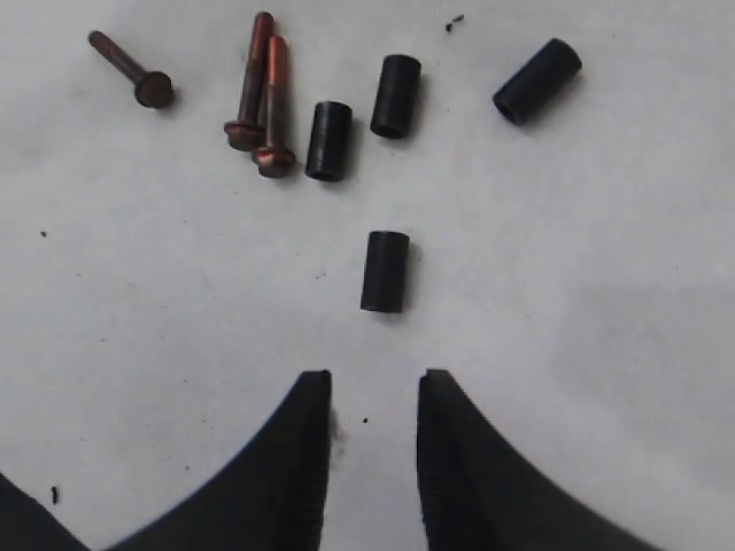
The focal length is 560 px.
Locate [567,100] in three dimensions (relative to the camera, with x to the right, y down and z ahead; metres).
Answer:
(0.082, -0.063, 0.238)

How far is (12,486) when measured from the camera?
0.287m

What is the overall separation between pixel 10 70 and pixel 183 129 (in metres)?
0.136

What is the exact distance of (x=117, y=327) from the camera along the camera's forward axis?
0.285 m

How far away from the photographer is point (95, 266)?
0.296 meters

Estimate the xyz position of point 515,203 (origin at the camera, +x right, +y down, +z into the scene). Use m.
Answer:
(0.059, -0.020, 0.237)

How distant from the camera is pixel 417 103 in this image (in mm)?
259

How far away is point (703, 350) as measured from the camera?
20.6cm

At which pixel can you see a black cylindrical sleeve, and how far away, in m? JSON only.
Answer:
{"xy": [387, 270], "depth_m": 0.237}

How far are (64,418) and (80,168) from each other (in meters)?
0.132

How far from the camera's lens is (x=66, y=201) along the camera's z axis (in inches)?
12.23

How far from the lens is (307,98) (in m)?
0.277

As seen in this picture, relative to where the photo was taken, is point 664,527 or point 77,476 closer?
point 664,527

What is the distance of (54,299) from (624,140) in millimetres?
287

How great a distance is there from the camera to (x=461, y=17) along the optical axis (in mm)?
261

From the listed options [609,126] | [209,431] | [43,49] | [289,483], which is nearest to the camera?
[289,483]

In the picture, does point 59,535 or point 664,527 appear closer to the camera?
point 664,527

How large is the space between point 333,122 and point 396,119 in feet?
0.098
